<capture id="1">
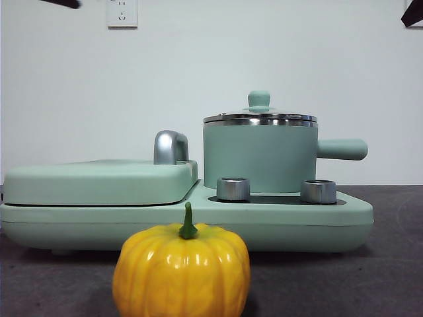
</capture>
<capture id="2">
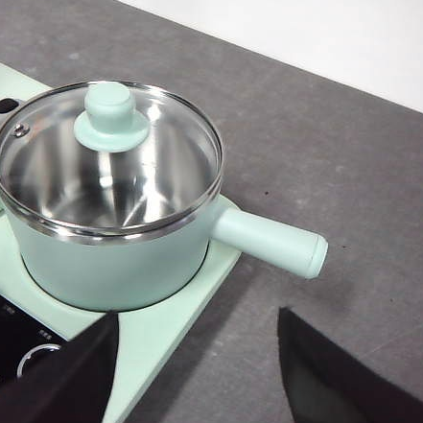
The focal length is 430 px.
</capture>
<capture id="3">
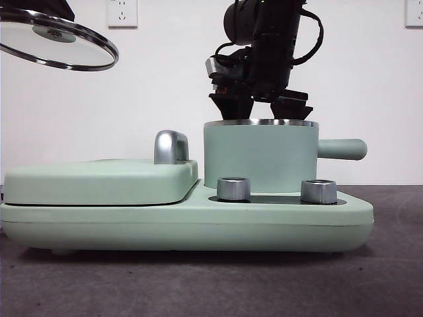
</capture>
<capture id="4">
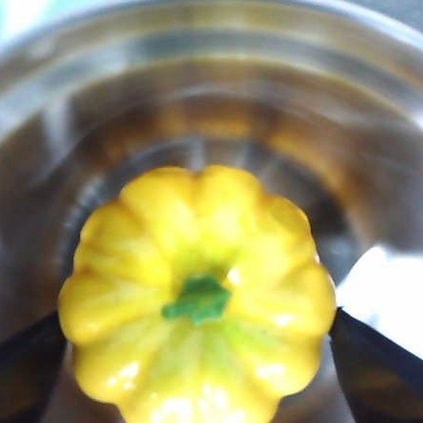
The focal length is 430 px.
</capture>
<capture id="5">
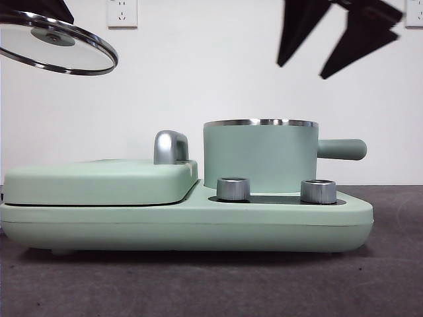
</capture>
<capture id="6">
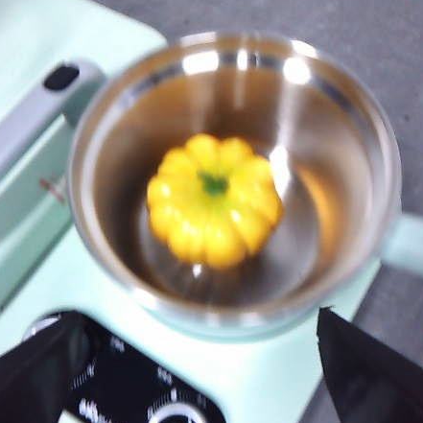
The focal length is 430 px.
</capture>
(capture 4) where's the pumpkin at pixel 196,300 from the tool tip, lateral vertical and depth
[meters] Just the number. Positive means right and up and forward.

[-0.001, 0.020, -0.020]

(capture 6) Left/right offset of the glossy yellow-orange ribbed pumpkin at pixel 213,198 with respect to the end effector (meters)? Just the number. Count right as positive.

0.008

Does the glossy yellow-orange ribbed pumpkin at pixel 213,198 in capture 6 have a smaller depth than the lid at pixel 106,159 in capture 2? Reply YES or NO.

YES

